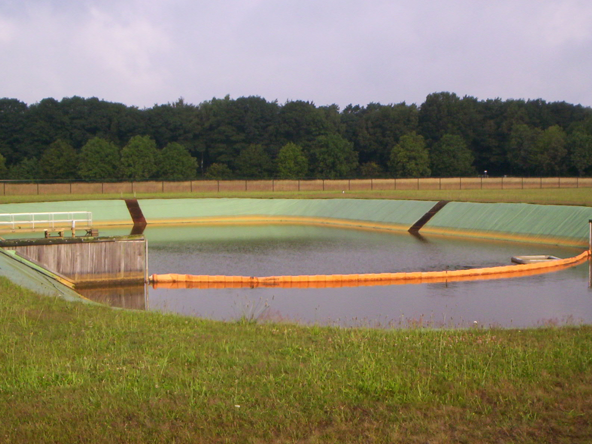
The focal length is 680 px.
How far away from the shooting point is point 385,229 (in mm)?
40969

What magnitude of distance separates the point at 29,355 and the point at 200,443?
3685 millimetres

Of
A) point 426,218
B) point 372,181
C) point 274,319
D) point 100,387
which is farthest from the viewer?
point 372,181

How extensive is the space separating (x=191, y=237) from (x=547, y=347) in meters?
29.5

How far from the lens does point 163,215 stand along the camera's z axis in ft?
153

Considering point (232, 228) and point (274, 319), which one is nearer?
point (274, 319)

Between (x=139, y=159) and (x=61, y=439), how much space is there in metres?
76.3

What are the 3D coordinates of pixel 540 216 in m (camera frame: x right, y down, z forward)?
(12.37, -0.30, 34.05)

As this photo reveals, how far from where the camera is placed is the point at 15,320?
1060 centimetres

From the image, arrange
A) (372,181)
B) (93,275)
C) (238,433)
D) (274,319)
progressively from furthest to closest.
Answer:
(372,181) → (93,275) → (274,319) → (238,433)

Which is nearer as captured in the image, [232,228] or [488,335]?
[488,335]

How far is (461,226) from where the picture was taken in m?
36.9

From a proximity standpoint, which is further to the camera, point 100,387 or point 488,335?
point 488,335

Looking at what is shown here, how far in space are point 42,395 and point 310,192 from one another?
2199 inches

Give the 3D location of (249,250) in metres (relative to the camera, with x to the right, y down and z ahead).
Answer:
(-2.06, 1.25, 30.30)

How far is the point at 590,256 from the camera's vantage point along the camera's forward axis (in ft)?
86.9

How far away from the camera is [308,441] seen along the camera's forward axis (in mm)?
5712

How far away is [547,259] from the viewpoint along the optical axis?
24972mm

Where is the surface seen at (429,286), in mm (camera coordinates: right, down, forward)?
(3932, 1900, 20014)

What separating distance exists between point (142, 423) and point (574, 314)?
12.2 meters

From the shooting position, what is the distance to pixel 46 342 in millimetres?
9327

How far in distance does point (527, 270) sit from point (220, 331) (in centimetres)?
1515

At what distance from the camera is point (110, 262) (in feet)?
68.4
